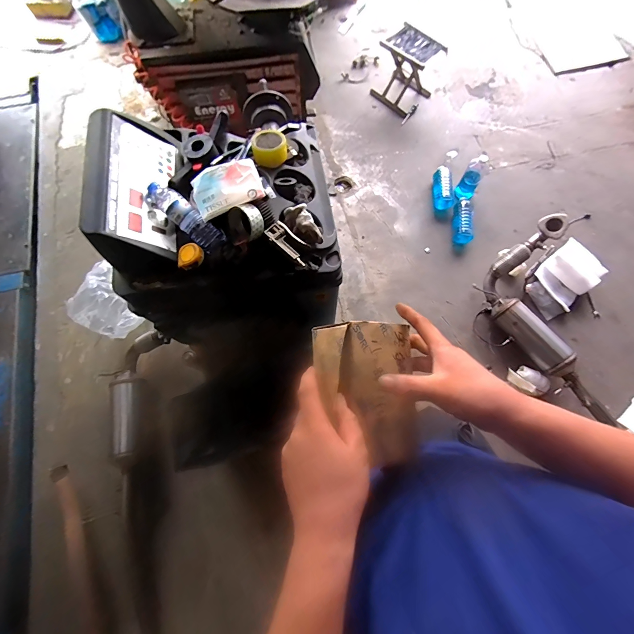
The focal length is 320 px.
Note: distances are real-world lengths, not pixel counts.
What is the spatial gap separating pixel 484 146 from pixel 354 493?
2037 mm

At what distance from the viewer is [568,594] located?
19.7 cm

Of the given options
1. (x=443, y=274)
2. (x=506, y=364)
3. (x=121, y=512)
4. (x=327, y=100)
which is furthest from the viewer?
(x=327, y=100)

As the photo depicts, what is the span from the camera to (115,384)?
1.32 metres

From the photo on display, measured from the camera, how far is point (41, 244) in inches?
66.53

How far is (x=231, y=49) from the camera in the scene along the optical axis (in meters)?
1.51

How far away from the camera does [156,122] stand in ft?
6.44

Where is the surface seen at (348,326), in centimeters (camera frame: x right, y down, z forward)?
(3.7, 1.1, 37.7)

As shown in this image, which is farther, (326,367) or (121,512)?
(121,512)

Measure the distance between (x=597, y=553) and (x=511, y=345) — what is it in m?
1.32

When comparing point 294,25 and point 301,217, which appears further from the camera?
point 294,25

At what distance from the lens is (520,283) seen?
1487 millimetres

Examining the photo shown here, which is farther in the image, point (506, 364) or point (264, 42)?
point (264, 42)

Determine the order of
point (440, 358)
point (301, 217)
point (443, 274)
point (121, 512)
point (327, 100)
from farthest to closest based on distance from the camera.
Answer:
1. point (327, 100)
2. point (443, 274)
3. point (121, 512)
4. point (301, 217)
5. point (440, 358)

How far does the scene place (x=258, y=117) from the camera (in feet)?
3.72

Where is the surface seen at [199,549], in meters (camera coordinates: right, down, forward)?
(-0.470, 0.931, 1.282)

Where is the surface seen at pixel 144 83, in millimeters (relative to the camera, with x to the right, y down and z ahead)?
(-840, -1140, 1558)

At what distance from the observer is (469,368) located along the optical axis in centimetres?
35.2

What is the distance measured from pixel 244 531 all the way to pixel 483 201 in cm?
192.4

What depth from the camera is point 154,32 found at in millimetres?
1512

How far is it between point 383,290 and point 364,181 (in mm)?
644

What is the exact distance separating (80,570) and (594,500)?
1.50 metres

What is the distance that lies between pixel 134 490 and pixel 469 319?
5.045 feet
